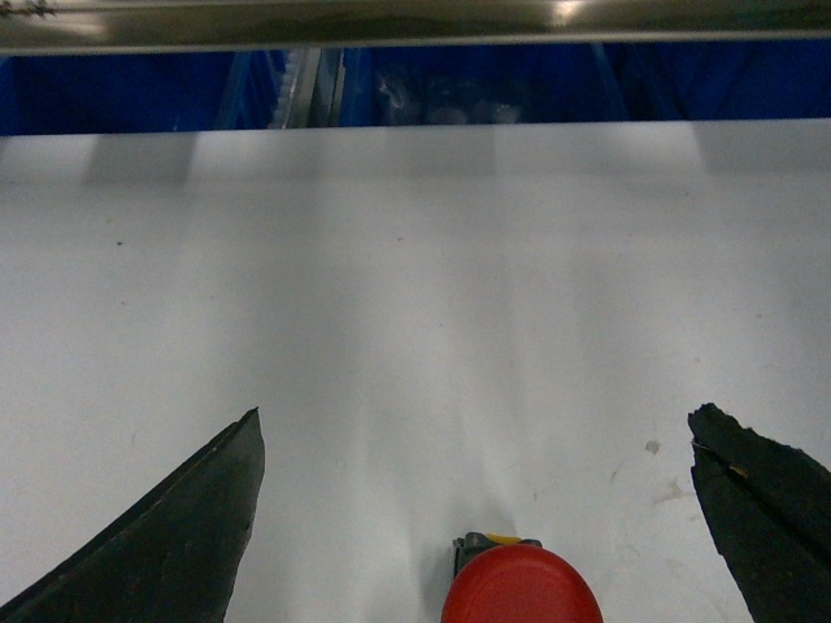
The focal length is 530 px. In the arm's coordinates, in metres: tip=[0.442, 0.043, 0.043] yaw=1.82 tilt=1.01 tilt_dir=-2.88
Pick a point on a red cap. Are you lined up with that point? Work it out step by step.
Red cap: at (522, 588)
Spot straight below the gripper: (460, 516)
Error right in the picture ≈ 0.011 m
Error up in the picture ≈ -0.026 m
Picture right, in the arm's axes = (cos(yaw), sin(yaw)) = (cos(1.82), sin(1.82)) = (-0.247, 0.969)
Picture up, in the arm's axes = (-sin(yaw), cos(yaw)) = (-0.969, -0.247)
Move = error right * picture right + error up * picture up = 0.011 * (-0.247, 0.969) + (-0.026) * (-0.969, -0.247) = (0.022, 0.017) m
Goal = tip + move = (0.442, 0.043) + (0.022, 0.017) = (0.464, 0.060) m
Length of the move = sqrt(0.022^2 + 0.017^2) = 0.028 m
Lined up (within 0.02 m)? 0.028 >= 0.02, so no
